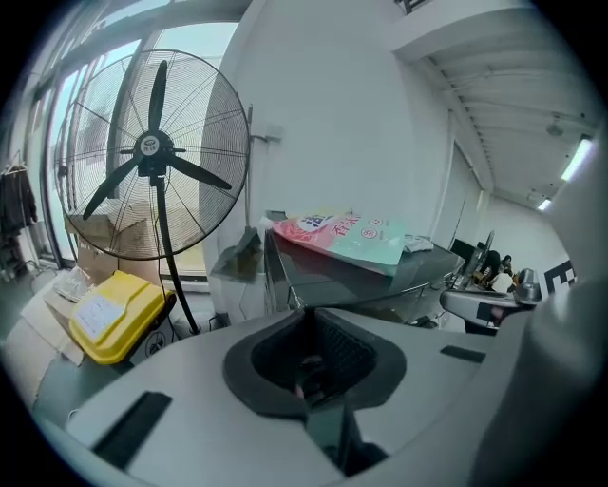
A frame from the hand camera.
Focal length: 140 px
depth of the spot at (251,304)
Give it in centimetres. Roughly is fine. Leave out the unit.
76
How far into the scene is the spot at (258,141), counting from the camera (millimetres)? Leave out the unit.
626
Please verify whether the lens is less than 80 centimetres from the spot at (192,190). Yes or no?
yes
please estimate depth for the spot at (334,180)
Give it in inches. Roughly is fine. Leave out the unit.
33
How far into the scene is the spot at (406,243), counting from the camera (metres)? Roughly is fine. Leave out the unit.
0.32
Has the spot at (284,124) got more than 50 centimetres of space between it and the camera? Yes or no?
yes
